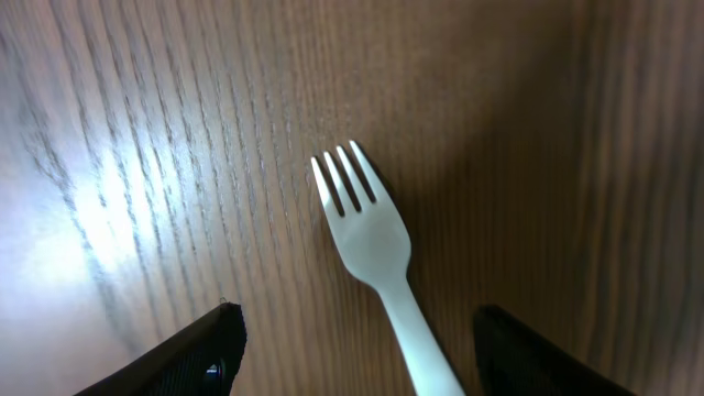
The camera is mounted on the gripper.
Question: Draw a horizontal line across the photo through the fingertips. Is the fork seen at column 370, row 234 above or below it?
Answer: above

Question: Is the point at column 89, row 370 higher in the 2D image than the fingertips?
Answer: no

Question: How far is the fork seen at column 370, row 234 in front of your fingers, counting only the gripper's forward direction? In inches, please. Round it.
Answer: 2

